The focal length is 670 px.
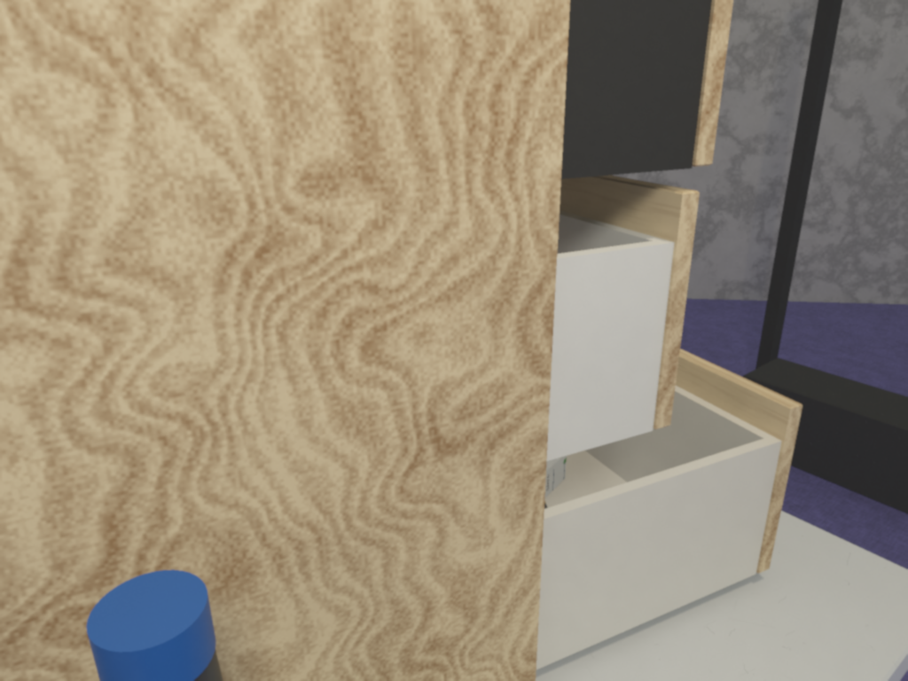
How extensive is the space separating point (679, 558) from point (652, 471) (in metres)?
0.134

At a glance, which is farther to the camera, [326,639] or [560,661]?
[560,661]

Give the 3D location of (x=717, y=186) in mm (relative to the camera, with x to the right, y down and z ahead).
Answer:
(1185, -691, 3019)

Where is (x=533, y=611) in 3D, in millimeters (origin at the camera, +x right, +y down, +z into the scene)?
(46, 155, 386)

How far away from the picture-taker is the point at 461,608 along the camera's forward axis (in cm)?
35.9

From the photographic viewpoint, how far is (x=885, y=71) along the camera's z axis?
2782 mm

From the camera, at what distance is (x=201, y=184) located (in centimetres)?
23.4

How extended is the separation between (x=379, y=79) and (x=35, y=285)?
138mm

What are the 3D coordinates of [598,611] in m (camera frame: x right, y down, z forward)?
(0.095, 0.177, 0.440)

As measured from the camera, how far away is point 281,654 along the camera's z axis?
31.5 centimetres

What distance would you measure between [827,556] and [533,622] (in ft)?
0.990

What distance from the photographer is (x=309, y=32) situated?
0.766 feet

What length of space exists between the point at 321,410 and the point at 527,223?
0.121 meters

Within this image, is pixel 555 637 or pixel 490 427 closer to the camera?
pixel 490 427

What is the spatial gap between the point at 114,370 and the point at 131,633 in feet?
0.334

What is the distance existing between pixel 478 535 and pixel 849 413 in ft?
5.389

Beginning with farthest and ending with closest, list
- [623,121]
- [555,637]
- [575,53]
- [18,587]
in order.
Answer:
1. [555,637]
2. [623,121]
3. [575,53]
4. [18,587]

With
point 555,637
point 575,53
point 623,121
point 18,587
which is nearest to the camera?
point 18,587

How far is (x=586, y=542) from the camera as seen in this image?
1.353ft

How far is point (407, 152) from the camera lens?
263mm

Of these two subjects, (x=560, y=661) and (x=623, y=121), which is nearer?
(x=623, y=121)

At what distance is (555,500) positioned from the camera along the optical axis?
59.8 cm

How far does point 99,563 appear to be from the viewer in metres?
0.262
